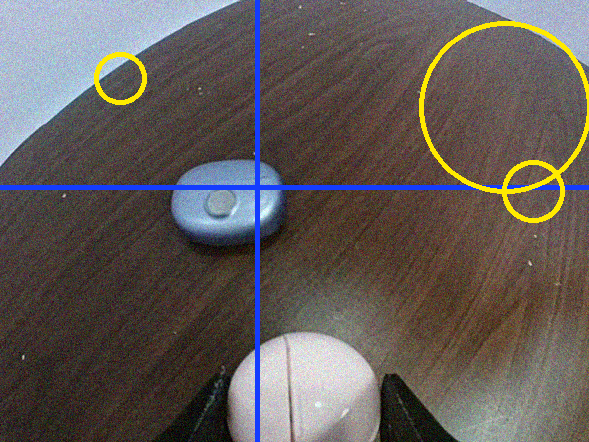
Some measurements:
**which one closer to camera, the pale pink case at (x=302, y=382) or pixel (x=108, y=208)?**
the pale pink case at (x=302, y=382)

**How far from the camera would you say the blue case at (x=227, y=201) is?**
150 mm

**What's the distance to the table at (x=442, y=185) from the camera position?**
185 mm

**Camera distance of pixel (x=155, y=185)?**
190 mm

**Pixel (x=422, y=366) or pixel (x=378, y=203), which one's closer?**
pixel (x=422, y=366)

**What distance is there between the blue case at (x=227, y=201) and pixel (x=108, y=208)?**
101 mm

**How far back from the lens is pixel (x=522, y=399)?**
120 mm

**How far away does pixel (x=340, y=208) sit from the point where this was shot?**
178 mm

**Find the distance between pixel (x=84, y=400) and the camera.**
124 mm

